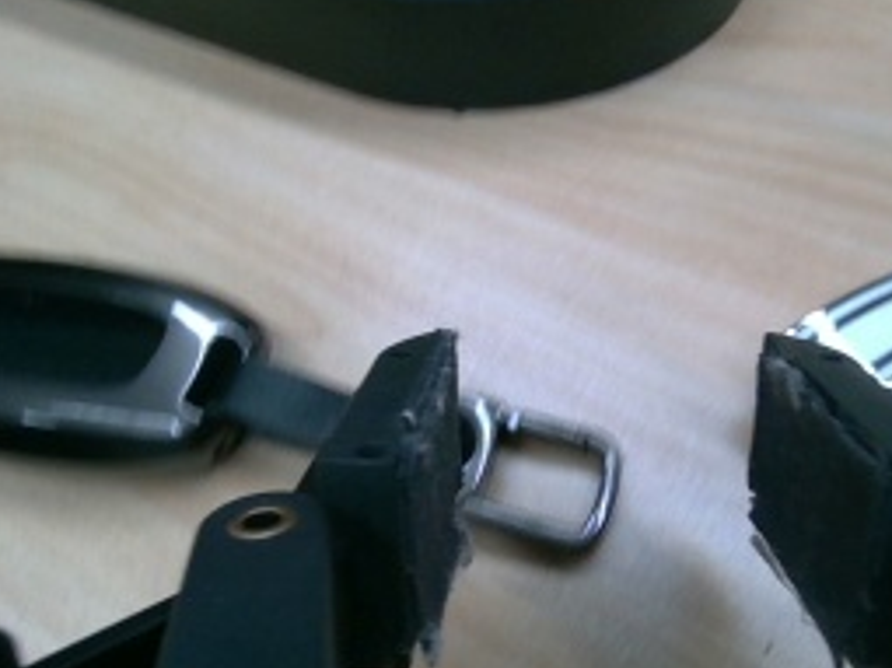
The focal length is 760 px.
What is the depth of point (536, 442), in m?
0.136
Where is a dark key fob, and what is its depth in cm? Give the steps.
Pixel: (19, 354)
Edges: (17, 450), (44, 263)
Size in pixels = sqrt((44 - 17)^2 + (450 - 263)^2) = 189 px
Actual size ≈ 3.4 cm
Depth = focal length * actual size / size in pixels = 760 * 3.4 / 189 = 13.7 cm
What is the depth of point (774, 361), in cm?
9.4
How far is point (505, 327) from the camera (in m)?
0.150
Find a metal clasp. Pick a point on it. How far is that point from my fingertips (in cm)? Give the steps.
Where the fingertips would meet: pixel (604, 411), depth ≈ 11.2 cm
Metal clasp: pixel (498, 424), depth ≈ 13.7 cm
Forward = object depth - fingertip depth = 13.7 - 11.2 = 2.5 cm
Right of the fingertips ≈ -1.7 cm
Down from the fingertips ≈ 0.4 cm
Straight-line distance = sqrt(forward^2 + right^2 + down^2) = sqrt(2.5^2 + (-1.7)^2 + 0.4^2) = 3.0 cm
